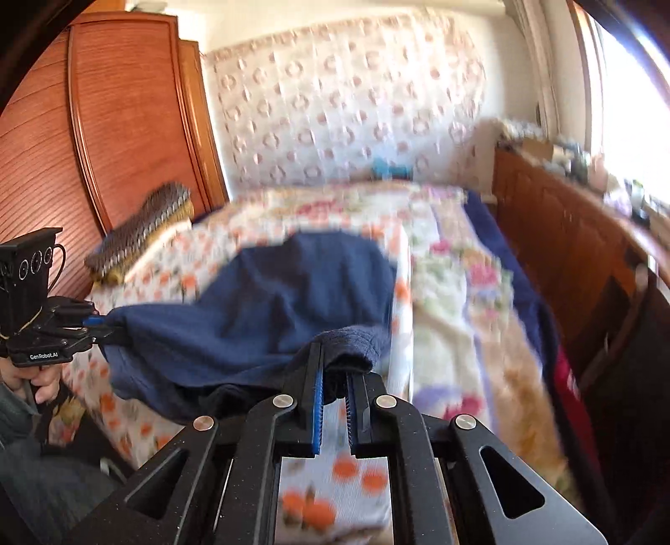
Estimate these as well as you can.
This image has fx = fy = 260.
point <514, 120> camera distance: 129 cm
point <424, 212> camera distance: 111 cm
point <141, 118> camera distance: 82 cm
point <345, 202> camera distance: 127 cm
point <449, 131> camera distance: 163 cm
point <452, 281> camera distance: 73 cm
